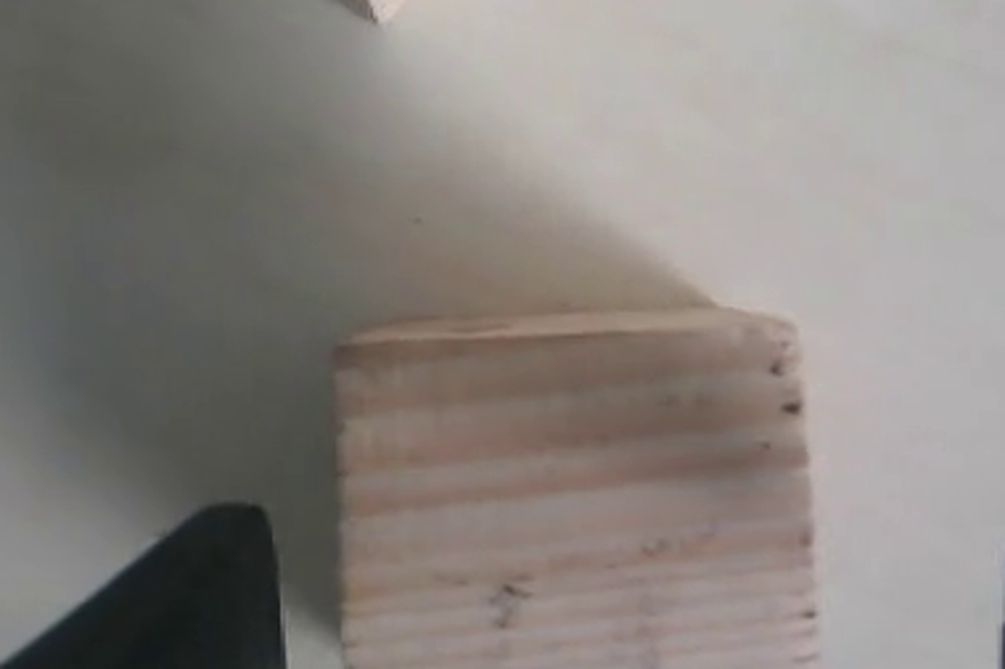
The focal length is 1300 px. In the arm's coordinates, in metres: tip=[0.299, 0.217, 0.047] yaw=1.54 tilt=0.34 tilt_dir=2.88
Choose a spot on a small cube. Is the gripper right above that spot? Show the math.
Small cube: at (583, 628)
Going straight down, the gripper lands at: (624, 542)
Error right in the image ≈ -0.004 m
Error up in the image ≈ -0.008 m
Image right, in the arm's axes = (cos(yaw), sin(yaw)) = (cos(1.54), sin(1.54)) = (0.031, 1.000)
Image up, in the arm's axes = (-sin(yaw), cos(yaw)) = (-1.000, 0.031)
Move = error right · image right + error up · image up = -0.004 · (0.031, 1.000) + (-0.008) · (-1.000, 0.031) = (0.008, -0.004) m
Goal = tip + move = (0.299, 0.217) + (0.008, -0.004) = (0.307, 0.213) m
Distance to move = √(0.008² + (-0.004)²) = 0.009 m
Lined up (within 0.02 m)? 0.009 < 0.02, so yes
